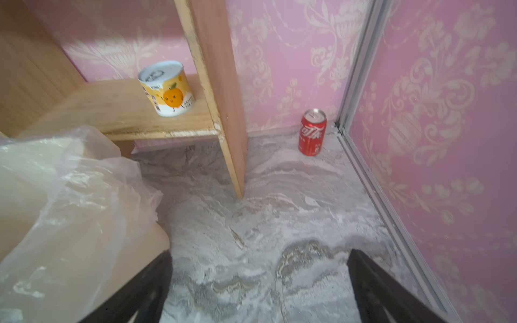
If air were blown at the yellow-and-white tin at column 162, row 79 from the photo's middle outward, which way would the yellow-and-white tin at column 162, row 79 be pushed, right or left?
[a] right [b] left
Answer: [b] left
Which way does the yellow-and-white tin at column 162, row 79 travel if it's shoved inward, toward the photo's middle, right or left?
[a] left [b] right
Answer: [b] right
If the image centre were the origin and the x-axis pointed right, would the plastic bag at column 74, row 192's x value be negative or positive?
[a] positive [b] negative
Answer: [b] negative
